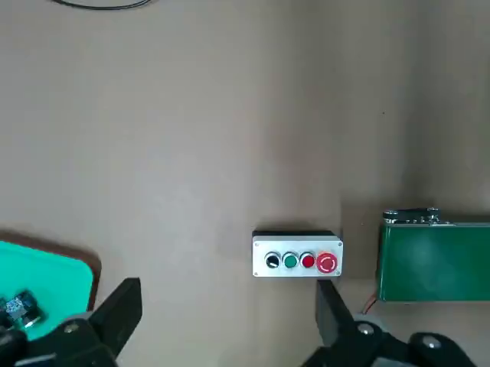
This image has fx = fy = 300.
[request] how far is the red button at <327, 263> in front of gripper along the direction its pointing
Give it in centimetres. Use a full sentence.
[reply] Moving straight along its axis, the tool tip reaches the level of the red button at <327, 263> after 37.8 centimetres.
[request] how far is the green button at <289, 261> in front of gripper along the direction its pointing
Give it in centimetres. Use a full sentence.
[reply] Moving straight along its axis, the tool tip reaches the level of the green button at <289, 261> after 38.3 centimetres.
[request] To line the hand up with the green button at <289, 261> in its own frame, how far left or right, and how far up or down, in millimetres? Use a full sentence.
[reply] In the end effector's frame, pointing the fingers straight at the green button at <289, 261> calls for a shift of 82 millimetres to the right and 137 millimetres down.
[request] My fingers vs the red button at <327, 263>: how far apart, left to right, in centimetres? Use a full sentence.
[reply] To line the gripper up with the red button at <327, 263>, it needs to move 15.1 centimetres to the right.
